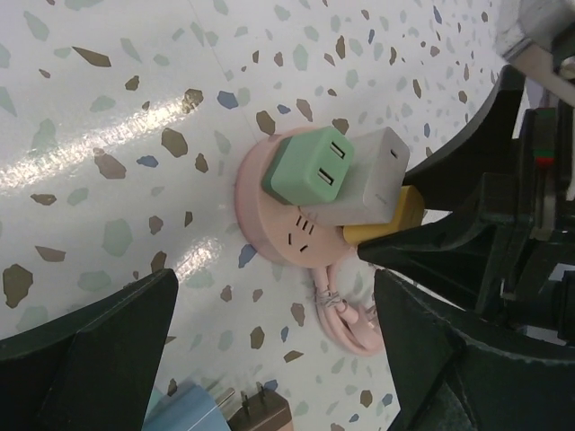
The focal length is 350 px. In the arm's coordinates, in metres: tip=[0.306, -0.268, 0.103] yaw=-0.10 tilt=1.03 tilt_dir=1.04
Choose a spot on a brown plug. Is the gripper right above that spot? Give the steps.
Brown plug: at (264, 412)
Going straight down, the gripper lands at: (195, 261)
Error right in the image ≈ 0.042 m
Error up in the image ≈ -0.100 m
Image right, in the arm's axes = (cos(yaw), sin(yaw)) = (cos(-0.10), sin(-0.10)) = (0.995, -0.100)
Image up, in the arm's axes = (-sin(yaw), cos(yaw)) = (0.100, 0.995)
Move = error right · image right + error up · image up = 0.042 · (0.995, -0.100) + (-0.100) · (0.100, 0.995) = (0.032, -0.104) m
Target = tip + move = (0.306, -0.268) + (0.032, -0.104) = (0.338, -0.372) m
Distance to move = √(0.032² + (-0.104)²) = 0.109 m
Lined up (within 0.02 m)? 0.109 ≥ 0.02, so no
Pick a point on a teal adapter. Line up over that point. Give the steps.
Teal adapter: at (308, 168)
Going straight down, the gripper lands at: (195, 261)
Error right in the image ≈ 0.035 m
Error up in the image ≈ 0.053 m
Image right, in the arm's axes = (cos(yaw), sin(yaw)) = (cos(-0.10), sin(-0.10)) = (0.995, -0.100)
Image up, in the arm's axes = (-sin(yaw), cos(yaw)) = (0.100, 0.995)
Move = error right · image right + error up · image up = 0.035 · (0.995, -0.100) + 0.053 · (0.100, 0.995) = (0.040, 0.049) m
Target = tip + move = (0.306, -0.268) + (0.040, 0.049) = (0.346, -0.219) m
Distance to move = √(0.040² + 0.049²) = 0.063 m
Lined up before the move (within 0.02 m)? 0.063 ≥ 0.02, so no
